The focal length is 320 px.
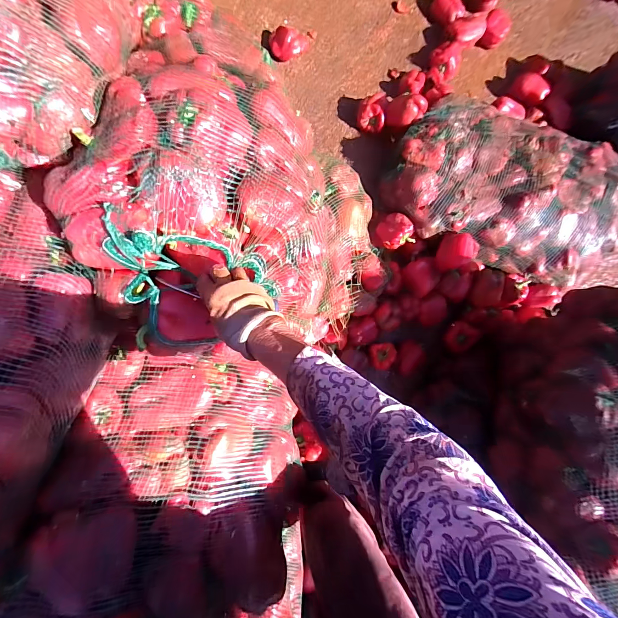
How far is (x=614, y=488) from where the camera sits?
0.56 metres

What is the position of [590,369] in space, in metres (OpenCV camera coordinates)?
(0.522, 0.112, 0.588)

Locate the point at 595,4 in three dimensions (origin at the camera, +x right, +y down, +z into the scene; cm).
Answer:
(110.6, -117.8, 122.5)

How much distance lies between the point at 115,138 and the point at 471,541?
1.843 feet

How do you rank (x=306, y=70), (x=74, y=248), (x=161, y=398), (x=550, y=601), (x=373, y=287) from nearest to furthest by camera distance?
(x=550, y=601) < (x=74, y=248) < (x=161, y=398) < (x=373, y=287) < (x=306, y=70)

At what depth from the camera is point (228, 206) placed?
47.8 centimetres

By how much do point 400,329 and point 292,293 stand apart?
526mm

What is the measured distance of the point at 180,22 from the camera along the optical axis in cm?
63.0

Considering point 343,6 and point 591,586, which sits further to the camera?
point 343,6

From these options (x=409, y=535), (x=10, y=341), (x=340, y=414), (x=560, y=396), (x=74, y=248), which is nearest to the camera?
(x=409, y=535)

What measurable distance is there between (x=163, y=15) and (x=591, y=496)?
1.20m

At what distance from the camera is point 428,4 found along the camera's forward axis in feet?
3.62

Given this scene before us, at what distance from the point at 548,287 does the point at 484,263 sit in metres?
0.20

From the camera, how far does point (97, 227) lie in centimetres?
42.4

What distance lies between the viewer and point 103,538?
454 millimetres

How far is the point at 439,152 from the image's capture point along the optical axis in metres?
0.89

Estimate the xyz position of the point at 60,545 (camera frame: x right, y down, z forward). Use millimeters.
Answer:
(-339, 323, 433)

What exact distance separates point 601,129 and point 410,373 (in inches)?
38.47

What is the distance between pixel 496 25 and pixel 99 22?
126.4 cm

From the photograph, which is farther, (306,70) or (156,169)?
(306,70)

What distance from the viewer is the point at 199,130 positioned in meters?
0.45

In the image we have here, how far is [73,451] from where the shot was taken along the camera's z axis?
0.46m
